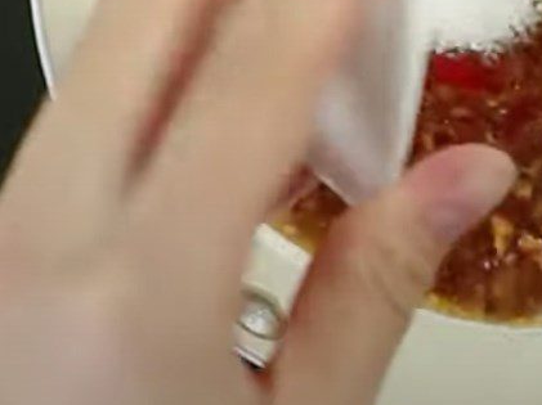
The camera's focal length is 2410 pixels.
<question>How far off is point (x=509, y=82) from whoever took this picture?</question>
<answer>69.1 cm.</answer>
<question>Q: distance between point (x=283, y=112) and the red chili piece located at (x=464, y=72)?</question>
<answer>19.5 cm.</answer>
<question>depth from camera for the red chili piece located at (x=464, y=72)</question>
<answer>69.0 cm.</answer>
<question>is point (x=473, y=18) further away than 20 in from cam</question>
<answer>Yes.</answer>
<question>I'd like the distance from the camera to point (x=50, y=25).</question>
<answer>68.6 cm.</answer>
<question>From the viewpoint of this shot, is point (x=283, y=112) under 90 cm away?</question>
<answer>Yes.</answer>
